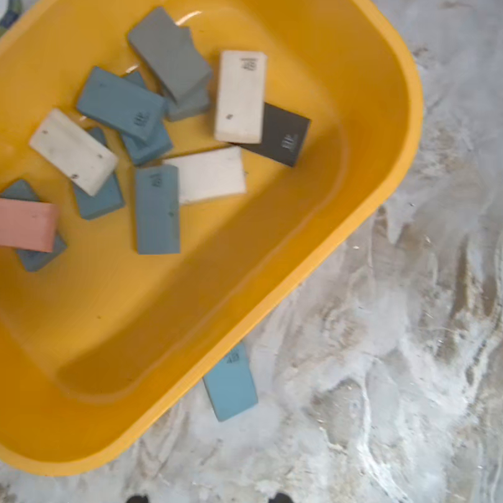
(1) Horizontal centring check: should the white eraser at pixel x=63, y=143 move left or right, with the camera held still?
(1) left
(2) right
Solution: 2
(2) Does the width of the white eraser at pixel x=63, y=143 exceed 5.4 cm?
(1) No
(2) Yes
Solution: 1
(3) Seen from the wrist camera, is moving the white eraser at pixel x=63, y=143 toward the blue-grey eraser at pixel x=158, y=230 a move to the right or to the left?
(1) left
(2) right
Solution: 2
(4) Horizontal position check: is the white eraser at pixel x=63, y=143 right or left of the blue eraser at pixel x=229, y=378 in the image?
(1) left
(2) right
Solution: 1
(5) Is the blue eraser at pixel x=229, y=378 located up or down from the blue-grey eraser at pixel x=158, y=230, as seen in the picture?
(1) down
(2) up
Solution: 1
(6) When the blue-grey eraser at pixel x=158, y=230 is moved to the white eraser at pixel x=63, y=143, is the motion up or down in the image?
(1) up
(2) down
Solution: 1
